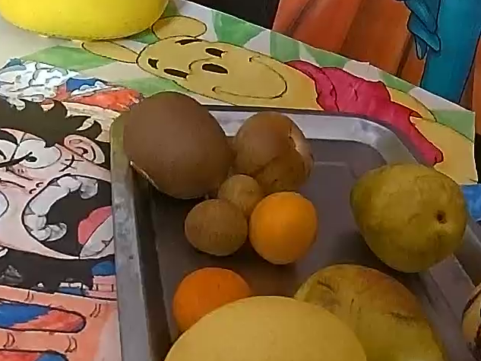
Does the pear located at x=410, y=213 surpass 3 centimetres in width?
yep
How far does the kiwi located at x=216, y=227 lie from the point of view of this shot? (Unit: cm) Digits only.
26.2
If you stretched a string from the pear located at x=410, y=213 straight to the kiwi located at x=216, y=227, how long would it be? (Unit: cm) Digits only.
9.1
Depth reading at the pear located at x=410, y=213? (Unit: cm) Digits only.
25.6
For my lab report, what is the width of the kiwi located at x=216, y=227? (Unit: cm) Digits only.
2.9
